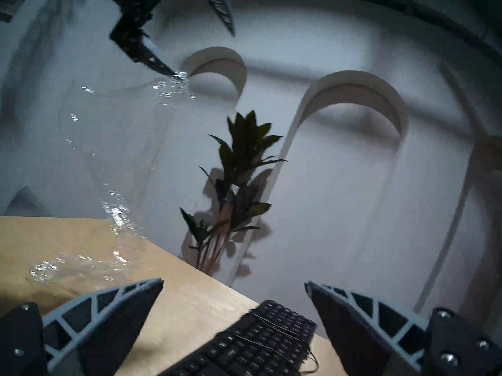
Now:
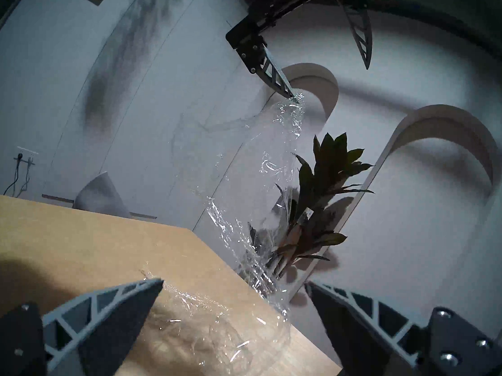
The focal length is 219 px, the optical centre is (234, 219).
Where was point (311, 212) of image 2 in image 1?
[237, 188]
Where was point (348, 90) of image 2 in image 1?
[254, 68]
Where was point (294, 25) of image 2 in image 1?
[200, 10]
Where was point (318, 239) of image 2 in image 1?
[247, 212]
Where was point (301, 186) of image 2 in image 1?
[224, 165]
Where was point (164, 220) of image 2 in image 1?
hidden
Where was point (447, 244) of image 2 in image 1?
[362, 195]
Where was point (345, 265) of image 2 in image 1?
[276, 231]
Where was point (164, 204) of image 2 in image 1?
[95, 207]
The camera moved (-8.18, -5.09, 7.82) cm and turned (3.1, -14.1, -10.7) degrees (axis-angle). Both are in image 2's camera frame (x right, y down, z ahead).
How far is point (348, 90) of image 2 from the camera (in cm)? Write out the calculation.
In image 1: (254, 68)
Lens distortion: too large to triangulate
Depth ≈ 157.2 cm
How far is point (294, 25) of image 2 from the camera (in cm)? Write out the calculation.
In image 1: (200, 10)
Lens distortion: too large to triangulate
Depth ≈ 196.1 cm
